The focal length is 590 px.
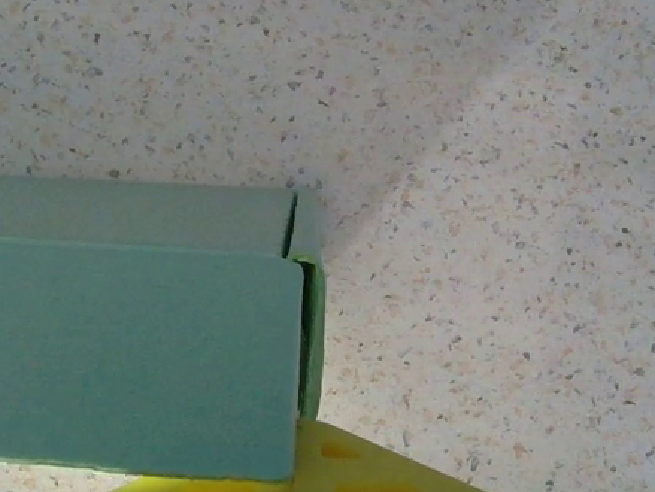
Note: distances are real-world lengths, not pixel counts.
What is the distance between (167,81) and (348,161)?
0.230 feet

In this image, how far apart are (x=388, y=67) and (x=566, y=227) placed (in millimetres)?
85

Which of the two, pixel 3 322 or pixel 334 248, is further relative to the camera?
pixel 334 248

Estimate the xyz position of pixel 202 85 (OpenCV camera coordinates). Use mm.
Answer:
(-44, -57, 203)

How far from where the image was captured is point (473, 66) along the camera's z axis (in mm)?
209

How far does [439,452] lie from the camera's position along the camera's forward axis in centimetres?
21.7

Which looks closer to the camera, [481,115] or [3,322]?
[3,322]

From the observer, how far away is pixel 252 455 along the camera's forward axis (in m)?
0.07

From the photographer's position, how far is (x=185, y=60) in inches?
7.96

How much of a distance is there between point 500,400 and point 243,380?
157 mm

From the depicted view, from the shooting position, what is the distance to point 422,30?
0.678 feet

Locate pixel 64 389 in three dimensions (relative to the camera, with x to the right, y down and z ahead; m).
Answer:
(-0.037, 0.020, 0.080)

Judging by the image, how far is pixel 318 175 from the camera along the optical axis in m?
0.21

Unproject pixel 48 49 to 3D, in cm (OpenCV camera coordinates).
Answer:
(-9.9, -7.0, 19.9)

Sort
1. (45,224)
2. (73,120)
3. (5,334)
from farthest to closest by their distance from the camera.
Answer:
1. (73,120)
2. (45,224)
3. (5,334)

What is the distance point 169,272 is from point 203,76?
13.2cm

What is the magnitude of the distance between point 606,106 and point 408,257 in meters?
0.09

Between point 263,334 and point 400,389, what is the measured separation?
138 mm

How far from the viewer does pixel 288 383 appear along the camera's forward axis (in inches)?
3.28

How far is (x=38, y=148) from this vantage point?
0.658ft

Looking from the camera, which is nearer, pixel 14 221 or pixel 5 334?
pixel 5 334

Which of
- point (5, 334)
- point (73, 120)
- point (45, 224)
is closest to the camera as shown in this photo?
point (5, 334)

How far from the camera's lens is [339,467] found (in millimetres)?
76
